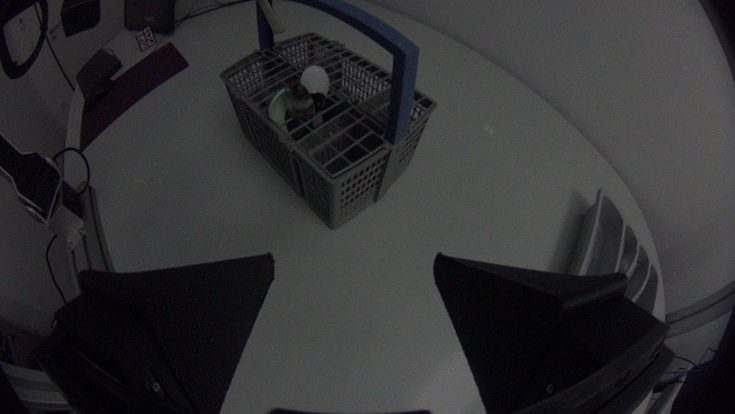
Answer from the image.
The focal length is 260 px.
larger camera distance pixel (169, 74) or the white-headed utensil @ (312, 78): Pixel (169, 74).
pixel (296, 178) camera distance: 0.280m.
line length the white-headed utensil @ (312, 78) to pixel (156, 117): 0.388m.
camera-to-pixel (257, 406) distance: 0.199m.
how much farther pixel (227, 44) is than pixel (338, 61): 0.222m.
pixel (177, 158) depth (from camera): 0.342m.
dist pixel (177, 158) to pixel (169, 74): 0.293m.
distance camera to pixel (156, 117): 0.383m.
